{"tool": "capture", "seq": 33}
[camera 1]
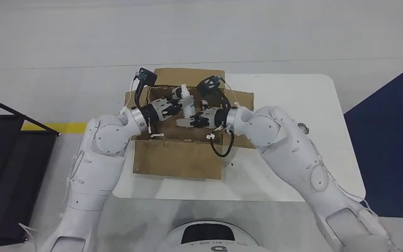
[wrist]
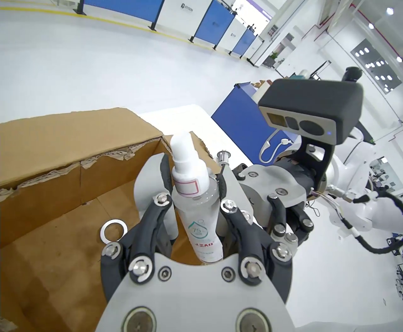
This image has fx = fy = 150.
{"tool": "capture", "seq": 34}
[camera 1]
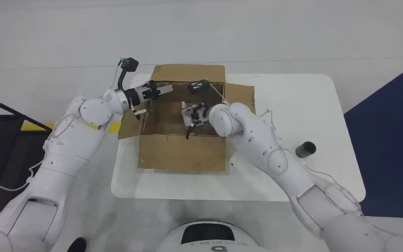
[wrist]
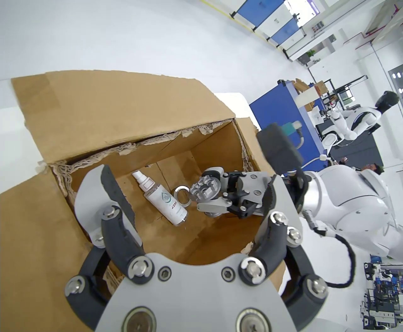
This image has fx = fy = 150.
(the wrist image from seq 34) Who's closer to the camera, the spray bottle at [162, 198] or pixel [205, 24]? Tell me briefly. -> The spray bottle at [162, 198] is nearer.
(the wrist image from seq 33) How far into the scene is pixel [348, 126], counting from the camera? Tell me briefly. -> About 0.09 m from the camera.
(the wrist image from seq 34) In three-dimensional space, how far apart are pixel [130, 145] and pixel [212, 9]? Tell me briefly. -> Approximately 4.34 m.
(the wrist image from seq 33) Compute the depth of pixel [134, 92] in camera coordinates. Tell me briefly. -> I'd estimate 1.65 m.
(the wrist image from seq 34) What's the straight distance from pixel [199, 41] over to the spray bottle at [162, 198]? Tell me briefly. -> 2.66 m or so.
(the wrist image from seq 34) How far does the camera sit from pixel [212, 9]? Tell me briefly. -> Estimated at 2.92 m.
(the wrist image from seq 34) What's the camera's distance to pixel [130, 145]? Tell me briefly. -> Around 0.16 m.
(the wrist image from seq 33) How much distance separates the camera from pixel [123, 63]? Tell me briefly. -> Roughly 1.82 m.
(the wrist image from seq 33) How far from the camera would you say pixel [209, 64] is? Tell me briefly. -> Roughly 3.72 m.
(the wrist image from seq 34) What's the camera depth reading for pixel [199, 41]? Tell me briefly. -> It's roughly 2.12 m from the lens.
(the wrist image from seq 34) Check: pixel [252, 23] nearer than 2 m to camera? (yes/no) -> no
